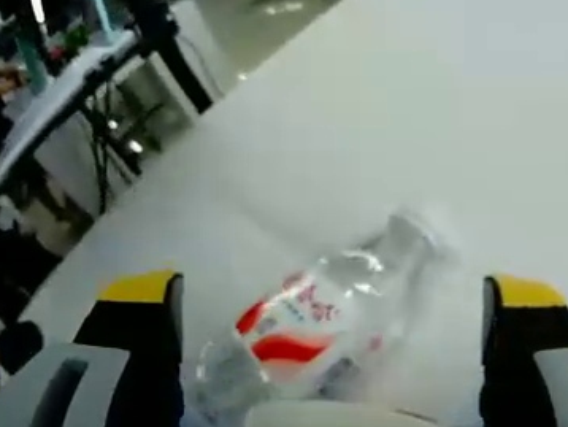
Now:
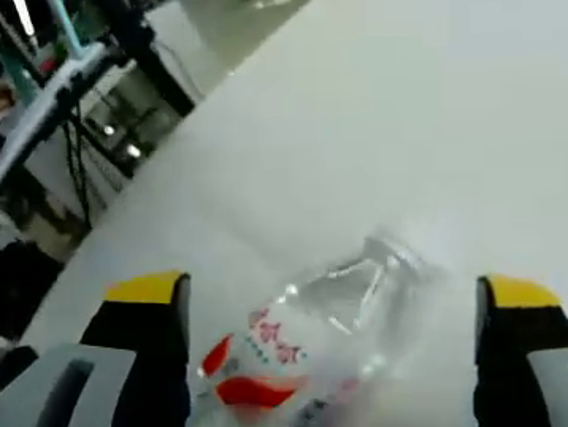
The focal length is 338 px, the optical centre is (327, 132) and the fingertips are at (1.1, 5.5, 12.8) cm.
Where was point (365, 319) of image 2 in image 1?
[389, 287]
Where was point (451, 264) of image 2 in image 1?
[463, 242]
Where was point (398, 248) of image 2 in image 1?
[420, 225]
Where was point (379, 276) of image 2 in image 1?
[401, 252]
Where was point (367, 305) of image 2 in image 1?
[389, 277]
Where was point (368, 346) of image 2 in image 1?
[391, 312]
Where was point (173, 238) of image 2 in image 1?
[195, 223]
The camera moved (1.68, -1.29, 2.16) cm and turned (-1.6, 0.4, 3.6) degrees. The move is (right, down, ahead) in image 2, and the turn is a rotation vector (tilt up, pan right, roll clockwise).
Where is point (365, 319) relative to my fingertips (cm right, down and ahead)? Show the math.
Match in image 1: (389, 287)
Lens distortion: too large to triangulate
Estimated depth ~ 15.5 cm
Right of the camera ~ 2.0 cm
Down from the camera ~ 9.7 cm
Offset = (right, down, depth) - fingertips = (2.0, 9.7, 15.5) - (1.1, 5.5, 12.8) = (0.9, 4.2, 2.7) cm
Between the fingers? no
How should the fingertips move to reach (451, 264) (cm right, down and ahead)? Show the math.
Match in image 1: (463, 242)
Lens distortion: large, but it has little effect on this depth
Corrected for the turn = (463, 242) rotated by (1.6, -0.4, -3.6) degrees = (465, 223)
Parallax in y = 223 - 264 = -41 px
Pixels from centre = 223 - 132 = 91 px
Depth = (focal length * move down - pixels from centre * move ahead) / parallax = (338 * (-1.29) - 91 * 2.16) / (-41) = (-436.02 - 196.56) / (-41) = -632.58 / (-41) = 15.4 cm
Right of the camera ~ 6.3 cm
Down from the camera ~ 6.7 cm
Offset = (right, down, depth) - fingertips = (6.3, 6.7, 15.4) - (1.1, 5.5, 12.8) = (5.2, 1.2, 2.6) cm
Between the fingers? no
